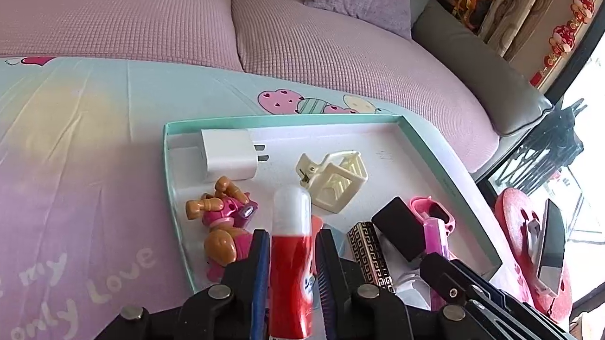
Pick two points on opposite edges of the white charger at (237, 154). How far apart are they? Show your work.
Physical size ≈ 4.4 cm
Opposite edges: (202, 154), (257, 154)
Apparent size = 257 - 202 = 55 px
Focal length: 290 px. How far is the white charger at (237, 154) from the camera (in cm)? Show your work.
Depth = focal length * physical size / apparent size = 290 * 4.4 / 55 = 23.2 cm
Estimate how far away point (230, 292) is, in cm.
7.7
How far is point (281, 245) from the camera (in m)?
0.113
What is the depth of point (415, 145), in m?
0.338
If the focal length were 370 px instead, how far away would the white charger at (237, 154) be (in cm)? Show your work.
Depth = focal length * physical size / apparent size = 370 * 4.4 / 55 = 29.6 cm
